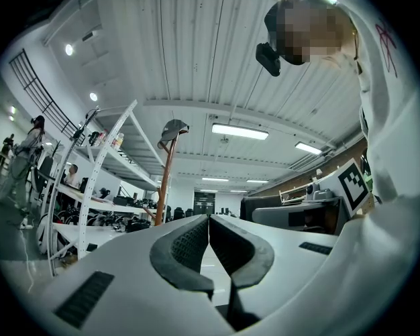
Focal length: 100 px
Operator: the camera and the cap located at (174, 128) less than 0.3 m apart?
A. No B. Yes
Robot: A
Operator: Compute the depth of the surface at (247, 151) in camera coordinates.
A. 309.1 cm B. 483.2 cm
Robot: A
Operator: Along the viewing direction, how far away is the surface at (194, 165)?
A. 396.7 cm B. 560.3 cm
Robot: A
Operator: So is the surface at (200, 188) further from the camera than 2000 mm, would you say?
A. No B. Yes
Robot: B
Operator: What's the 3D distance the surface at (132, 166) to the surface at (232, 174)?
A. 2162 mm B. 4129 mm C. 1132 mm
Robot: B
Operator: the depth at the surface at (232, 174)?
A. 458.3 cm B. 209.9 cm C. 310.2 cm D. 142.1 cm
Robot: A
